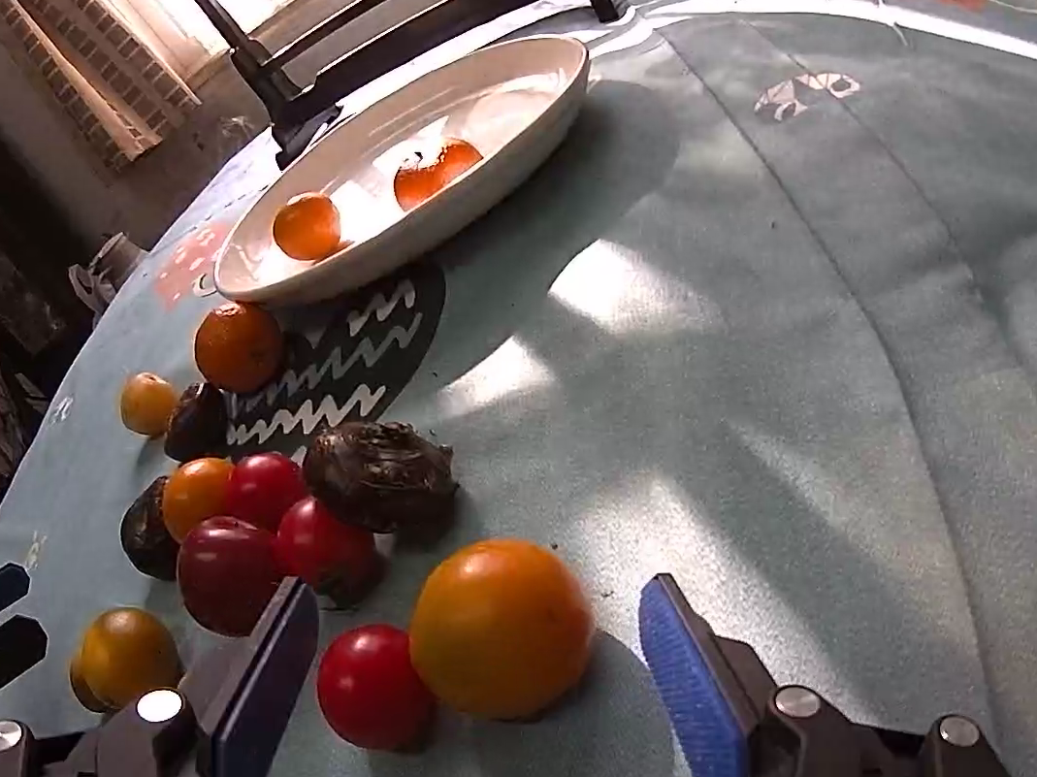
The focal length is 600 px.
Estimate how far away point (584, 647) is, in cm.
11.5
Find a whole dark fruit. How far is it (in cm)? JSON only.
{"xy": [196, 433], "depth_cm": 27.4}
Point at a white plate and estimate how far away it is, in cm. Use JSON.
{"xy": [514, 95], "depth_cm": 34.6}
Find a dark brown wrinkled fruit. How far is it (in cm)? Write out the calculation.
Pixel: (379, 476)
Edges: (303, 474), (453, 480)
Size in the image = √((453 − 303)² + (480 − 474)²) = 150 px
Physical size ≈ 4.3 cm
Depth = focal length × physical size ÷ size in the image = 600 × 4.3 ÷ 150 = 17.2 cm
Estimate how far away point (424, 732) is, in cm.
13.4
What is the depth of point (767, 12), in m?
0.25
